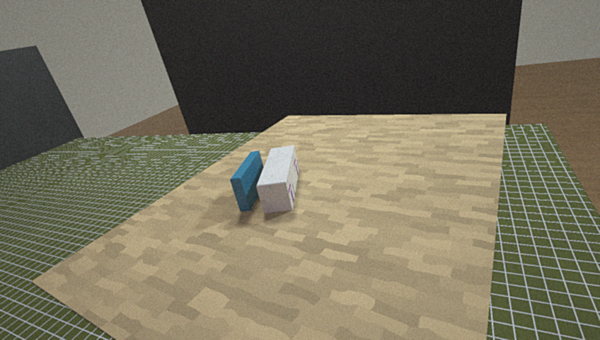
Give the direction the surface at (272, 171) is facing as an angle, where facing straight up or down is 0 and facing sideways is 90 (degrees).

0

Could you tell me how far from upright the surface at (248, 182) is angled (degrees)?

0

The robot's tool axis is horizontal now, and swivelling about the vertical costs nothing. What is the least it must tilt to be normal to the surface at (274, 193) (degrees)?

0

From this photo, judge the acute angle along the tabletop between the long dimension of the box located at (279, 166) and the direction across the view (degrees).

86

